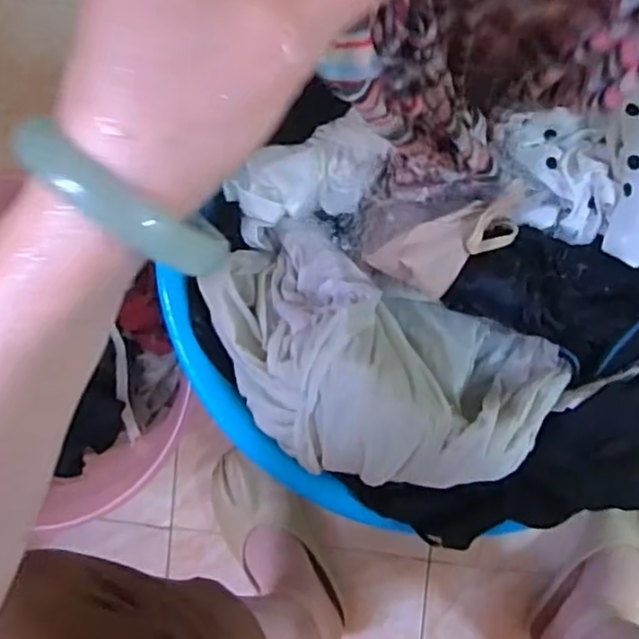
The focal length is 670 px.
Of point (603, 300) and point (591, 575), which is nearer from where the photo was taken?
point (603, 300)

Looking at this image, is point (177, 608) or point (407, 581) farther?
point (407, 581)

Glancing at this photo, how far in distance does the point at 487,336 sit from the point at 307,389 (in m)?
0.173

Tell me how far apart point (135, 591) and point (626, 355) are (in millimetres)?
410

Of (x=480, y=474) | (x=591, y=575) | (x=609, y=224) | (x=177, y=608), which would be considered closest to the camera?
(x=177, y=608)

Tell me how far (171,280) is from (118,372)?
17.7cm

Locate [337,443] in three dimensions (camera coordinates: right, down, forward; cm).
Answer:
(1.3, 9.5, 51.6)

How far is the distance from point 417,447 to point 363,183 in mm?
240

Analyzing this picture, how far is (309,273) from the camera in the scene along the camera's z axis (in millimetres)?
593

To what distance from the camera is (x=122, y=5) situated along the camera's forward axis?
167 mm

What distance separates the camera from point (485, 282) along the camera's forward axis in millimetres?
544

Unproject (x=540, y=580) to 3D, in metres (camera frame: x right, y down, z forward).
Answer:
(0.243, 0.286, 0.737)

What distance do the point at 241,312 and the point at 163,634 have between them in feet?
0.826

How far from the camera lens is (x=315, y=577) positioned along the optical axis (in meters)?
0.709

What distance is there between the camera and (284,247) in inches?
23.74

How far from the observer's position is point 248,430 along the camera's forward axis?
591mm

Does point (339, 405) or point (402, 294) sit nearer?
point (339, 405)

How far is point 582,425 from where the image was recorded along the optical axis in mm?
523

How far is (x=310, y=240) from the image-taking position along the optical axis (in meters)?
0.599

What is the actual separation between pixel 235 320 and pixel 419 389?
0.534ft

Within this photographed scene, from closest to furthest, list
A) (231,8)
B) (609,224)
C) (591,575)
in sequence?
(231,8), (609,224), (591,575)

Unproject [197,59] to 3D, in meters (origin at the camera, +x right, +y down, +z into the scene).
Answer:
(-0.029, -0.062, 0.161)

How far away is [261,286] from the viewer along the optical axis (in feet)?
1.907
